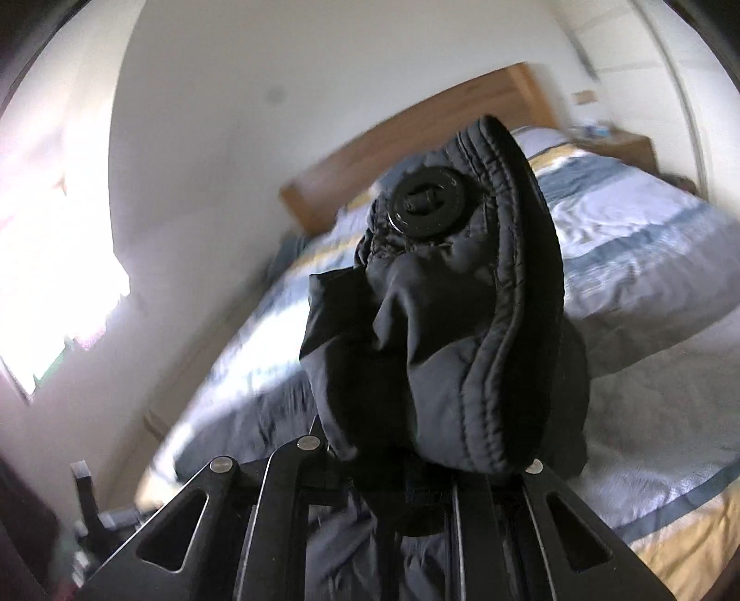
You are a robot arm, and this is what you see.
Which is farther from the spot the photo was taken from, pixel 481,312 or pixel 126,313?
Pixel 126,313 is more distant.

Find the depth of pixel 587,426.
20.6 cm from the camera.

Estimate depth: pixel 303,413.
Somewhere near 45.4 cm.

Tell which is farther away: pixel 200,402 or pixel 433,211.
The farther one is pixel 200,402.

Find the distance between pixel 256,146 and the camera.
That's 195.5 cm.

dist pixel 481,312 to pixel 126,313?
About 177.9 cm, straight-line.

